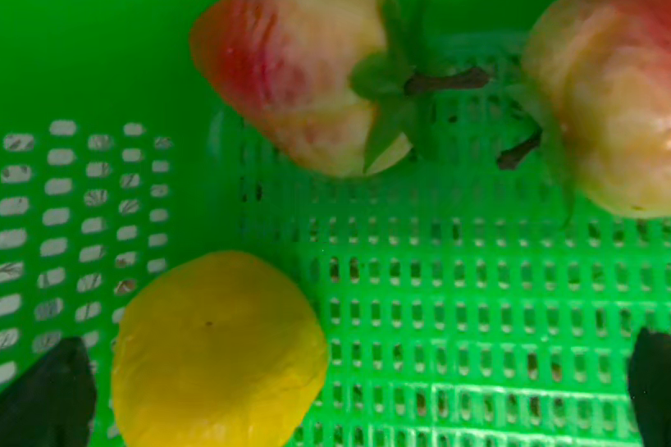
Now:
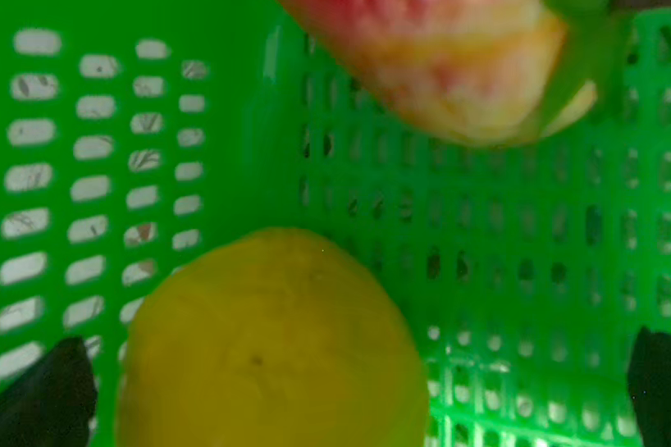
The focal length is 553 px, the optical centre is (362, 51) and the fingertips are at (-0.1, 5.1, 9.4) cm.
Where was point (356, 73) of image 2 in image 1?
[266, 135]
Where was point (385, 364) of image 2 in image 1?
[288, 324]
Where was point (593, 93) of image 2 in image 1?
[407, 141]
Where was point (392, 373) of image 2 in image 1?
[293, 330]
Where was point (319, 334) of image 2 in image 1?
[250, 307]
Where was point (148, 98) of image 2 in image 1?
[131, 162]
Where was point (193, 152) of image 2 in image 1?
[161, 201]
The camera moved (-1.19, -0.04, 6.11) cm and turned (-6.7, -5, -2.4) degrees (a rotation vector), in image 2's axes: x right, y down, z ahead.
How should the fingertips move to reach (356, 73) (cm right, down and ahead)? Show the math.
Same point in image 1: (266, 135)
Lens distortion: small
With the camera's turn undone = (266, 135) rotated by (6.7, 5, 2.4) degrees = (314, 66)
Parallax in x = 314 - 356 = -42 px
Pixels from centre = 314 - 362 = -48 px
Depth = (focal length · move right - pixels from centre · move ahead) / parallax = (553 · (-1.19) - (-48) · 6.11) / (-42) = (-658.07 - (-293.28)) / (-42) = -364.79 / (-42) = 8.7 cm
Right of the camera = (x - centre x) · depth / focal length = (356 - 362) · 8.7 / 553 = -0.1 cm
Down from the camera = (y - centre y) · depth / focal length = (73 - 51) · 8.7 / 553 = 0.3 cm
Offset = (right, down, depth) - fingertips = (-0.1, 0.3, 8.7) - (-0.1, 5.1, 9.4) = (0.0, -4.8, -0.7) cm
If I closed now, would that point be between the fingertips? no
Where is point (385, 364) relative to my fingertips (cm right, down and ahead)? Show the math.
Same point in image 1: (288, 324)
Lens distortion: small
With the camera's turn undone = (288, 324) rotated by (6.7, 5, 2.4) degrees = (330, 244)
Parallax in y = 244 - 364 = -120 px
Pixels from centre = 244 - 51 = 193 px
Depth = (focal length · move down - pixels from centre · move ahead) / parallax = (553 · (-0.04) - 193 · 6.11) / (-120) = (-22.12 - 1179.23) / (-120) = -1201.35 / (-120) = 10.0 cm
Right of the camera ≈ 0.4 cm
Down from the camera ≈ 5.3 cm
Offset = (right, down, depth) - fingertips = (0.4, 5.3, 10.0) - (-0.1, 5.1, 9.4) = (0.5, 0.2, 0.6) cm
If I closed now, would that point be between the fingertips? yes
